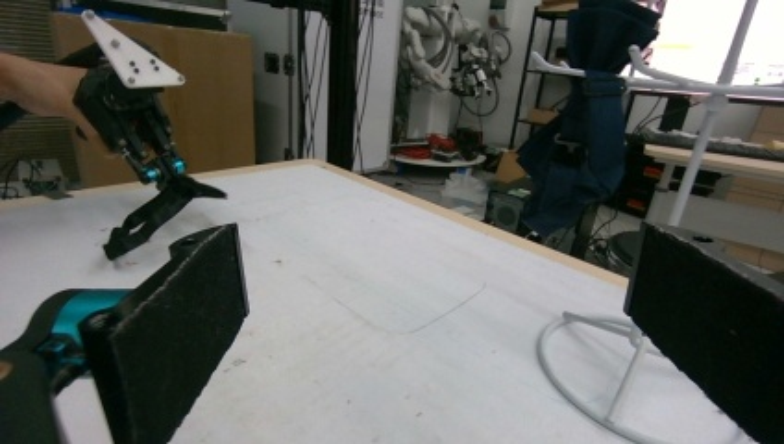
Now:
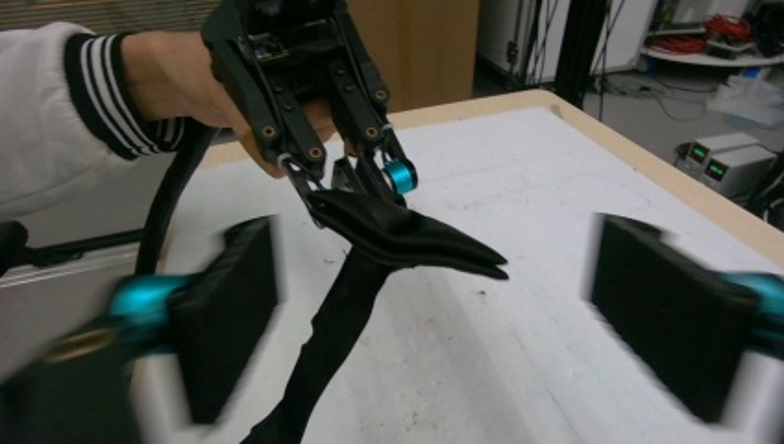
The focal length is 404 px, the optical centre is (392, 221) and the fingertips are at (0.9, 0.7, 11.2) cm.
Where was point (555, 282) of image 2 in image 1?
[332, 248]
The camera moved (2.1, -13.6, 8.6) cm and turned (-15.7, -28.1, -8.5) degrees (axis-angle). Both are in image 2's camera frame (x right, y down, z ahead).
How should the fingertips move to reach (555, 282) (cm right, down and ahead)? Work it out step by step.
Same point in image 1: (332, 248)
Lens distortion: small
Without the rotation = (332, 248) rotated by (15.7, 28.1, 8.5) degrees = (543, 139)
Disparity in y = 139 − 282 = -143 px
Pixels from centre = 139 − 221 = -82 px
Depth = (focal length × move down − pixels from centre × move ahead) / disparity = (404 × (-13.6) − (-82) × 8.6) / (-143) = (-5494.4 − (-705.2)) / (-143) = -4789.2 / (-143) = 33.5 cm
Right of the camera = (x − centre x) × depth / focal length = (555 − 392) × 33.5 / 404 = 13.5 cm
Down from the camera = (y − centre y) × depth / focal length = (282 − 221) × 33.5 / 404 = 5.1 cm
Offset = (right, down, depth) − fingertips = (13.5, 5.1, 33.5) − (0.9, 0.7, 11.2) = (12.6, 4.4, 22.3) cm
Between the fingers? no
